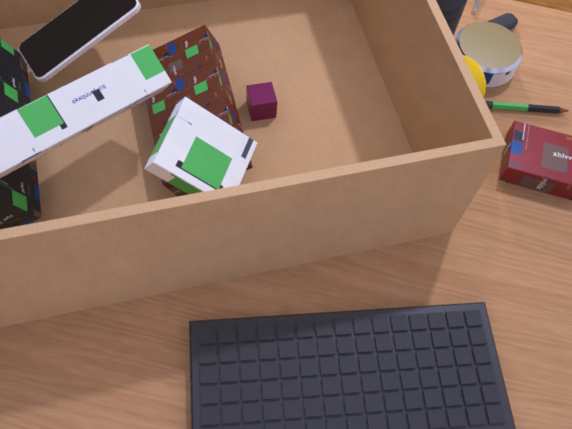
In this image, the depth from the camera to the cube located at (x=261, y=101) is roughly 763 mm.
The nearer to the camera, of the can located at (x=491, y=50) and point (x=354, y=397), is point (x=354, y=397).
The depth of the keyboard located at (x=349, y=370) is 636 mm.
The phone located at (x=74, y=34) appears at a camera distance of 744 mm.
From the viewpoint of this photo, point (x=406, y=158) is 572 mm away.
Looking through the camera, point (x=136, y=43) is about 832 mm away.
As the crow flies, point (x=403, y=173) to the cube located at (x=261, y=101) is 241 mm.
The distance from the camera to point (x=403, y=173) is 584 mm.
